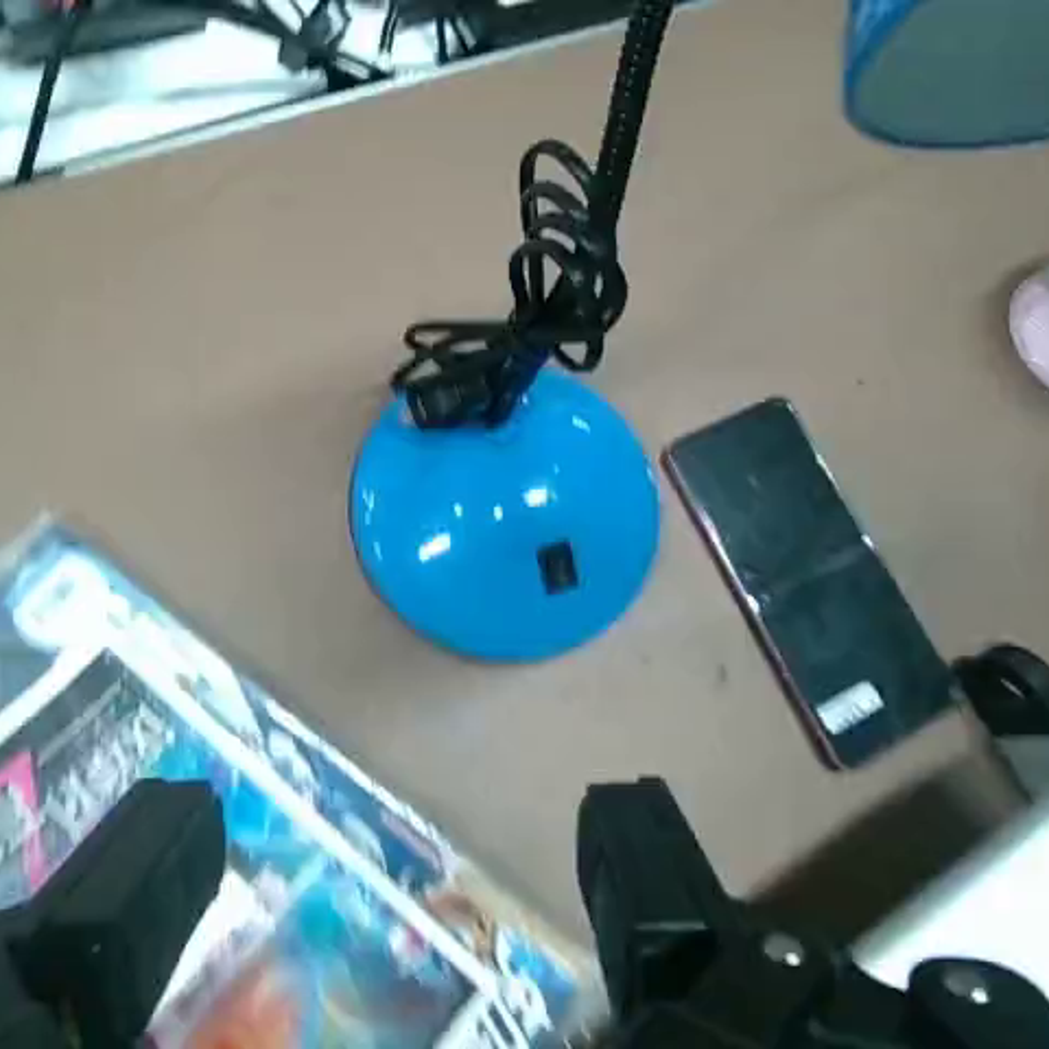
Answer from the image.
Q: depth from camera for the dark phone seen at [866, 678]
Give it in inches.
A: Looks like 15.1 in.
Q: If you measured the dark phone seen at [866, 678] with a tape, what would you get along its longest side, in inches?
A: That's around 6.6 in.
